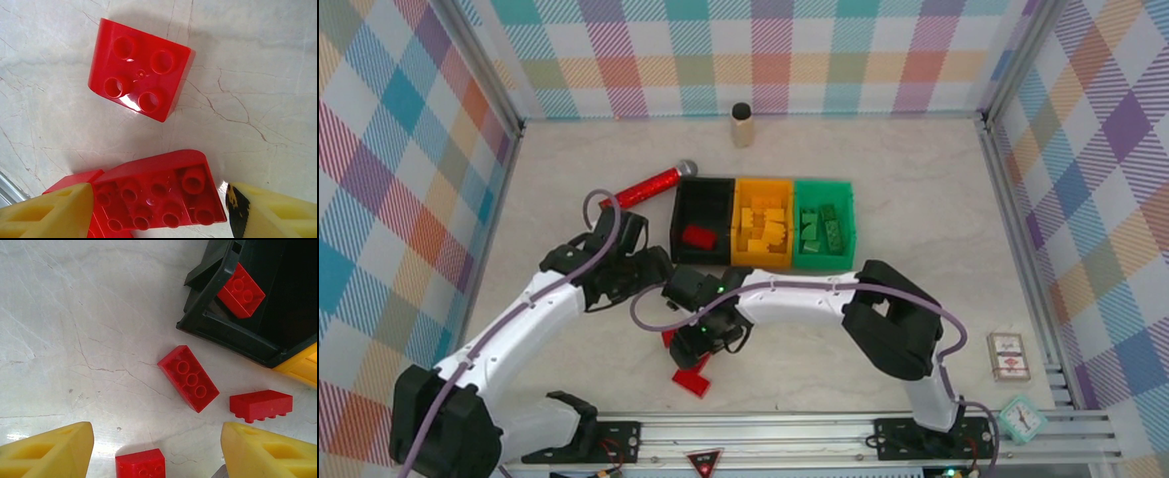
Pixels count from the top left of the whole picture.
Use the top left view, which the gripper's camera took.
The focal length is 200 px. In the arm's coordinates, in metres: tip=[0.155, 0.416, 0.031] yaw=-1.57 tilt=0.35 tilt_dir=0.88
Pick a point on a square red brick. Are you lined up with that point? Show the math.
Square red brick: pixel (141, 74)
Where the gripper would land: (159, 193)
Offset right in the image ≈ -0.006 m
Offset up in the image ≈ 0.055 m
Image right, in the arm's axes = (cos(yaw), sin(yaw)) = (cos(-1.57), sin(-1.57)) = (0.001, -1.000)
Image up, in the arm's axes = (-sin(yaw), cos(yaw)) = (1.000, 0.001)
Move = offset right · image right + offset up · image up = -0.006 · (0.001, -1.000) + 0.055 · (1.000, 0.001) = (0.055, 0.006) m
New position = tip + move = (0.155, 0.416) + (0.055, 0.006) = (0.210, 0.422) m
Length of the move = √(0.055² + 0.006²) = 0.055 m
Lined up (within 0.02 m)? 0.055 ≥ 0.02, so no
